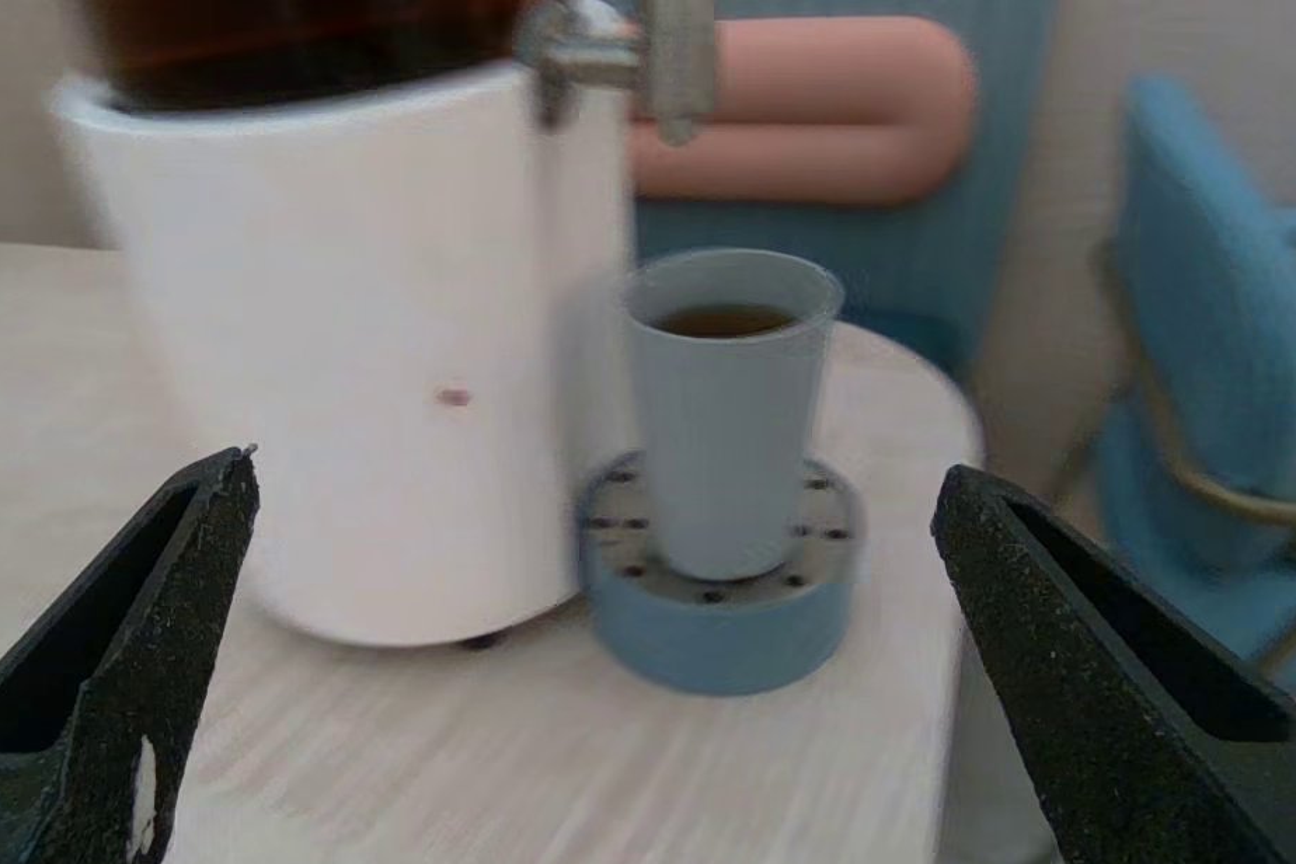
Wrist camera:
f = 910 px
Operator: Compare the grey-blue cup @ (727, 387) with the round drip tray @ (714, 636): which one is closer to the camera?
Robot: The grey-blue cup
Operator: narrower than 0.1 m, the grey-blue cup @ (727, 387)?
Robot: Yes
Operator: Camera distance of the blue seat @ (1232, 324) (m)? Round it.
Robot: Approx. 0.67 m
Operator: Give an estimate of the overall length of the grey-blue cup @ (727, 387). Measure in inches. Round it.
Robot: Approx. 5 in
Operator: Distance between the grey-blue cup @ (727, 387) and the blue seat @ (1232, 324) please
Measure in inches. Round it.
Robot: Approx. 23 in
